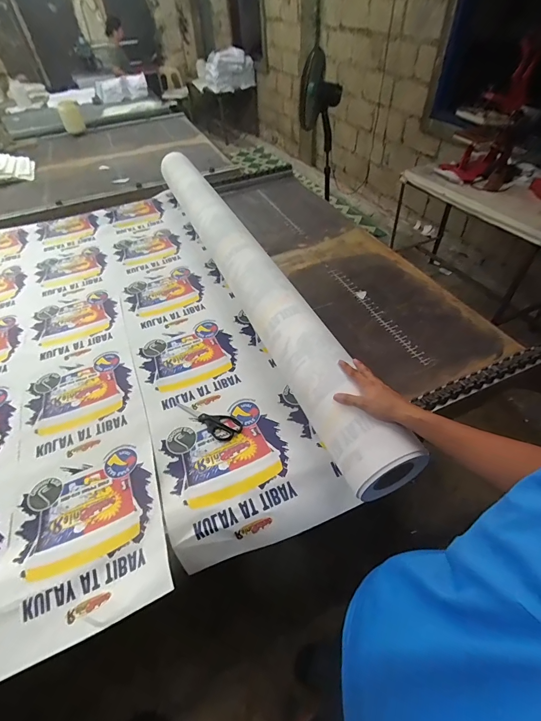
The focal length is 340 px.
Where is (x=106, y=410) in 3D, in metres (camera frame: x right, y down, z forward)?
(-0.439, 0.134, 0.923)

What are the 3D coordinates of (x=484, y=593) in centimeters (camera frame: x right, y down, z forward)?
(16.9, 18.3, 27.1)

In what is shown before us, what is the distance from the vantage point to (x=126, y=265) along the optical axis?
1.425 meters

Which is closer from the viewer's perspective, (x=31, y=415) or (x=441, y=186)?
(x=31, y=415)

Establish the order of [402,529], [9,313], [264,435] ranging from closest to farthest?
[264,435] < [9,313] < [402,529]

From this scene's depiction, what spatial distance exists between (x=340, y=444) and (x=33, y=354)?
0.995 metres

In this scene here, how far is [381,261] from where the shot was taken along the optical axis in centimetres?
130.4

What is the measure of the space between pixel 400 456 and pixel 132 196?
7.959ft

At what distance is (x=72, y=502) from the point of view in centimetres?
75.6

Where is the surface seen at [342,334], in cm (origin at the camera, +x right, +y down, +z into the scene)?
(21.3, -7.5, 101.2)

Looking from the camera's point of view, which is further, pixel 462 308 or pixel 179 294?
pixel 179 294

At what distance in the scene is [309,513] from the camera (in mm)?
718

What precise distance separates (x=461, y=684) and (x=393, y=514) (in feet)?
4.695

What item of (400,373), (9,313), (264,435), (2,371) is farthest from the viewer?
(9,313)

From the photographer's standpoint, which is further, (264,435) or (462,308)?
(462,308)

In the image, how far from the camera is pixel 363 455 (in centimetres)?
62.4

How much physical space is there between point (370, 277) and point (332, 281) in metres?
0.135

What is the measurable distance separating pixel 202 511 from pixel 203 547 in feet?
0.219

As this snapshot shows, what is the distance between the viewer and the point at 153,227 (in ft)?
5.469

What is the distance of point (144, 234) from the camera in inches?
63.75

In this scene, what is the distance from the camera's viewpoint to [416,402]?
83.6 cm

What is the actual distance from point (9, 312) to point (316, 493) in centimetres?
126.2

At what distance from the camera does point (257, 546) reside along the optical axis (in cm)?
70.2
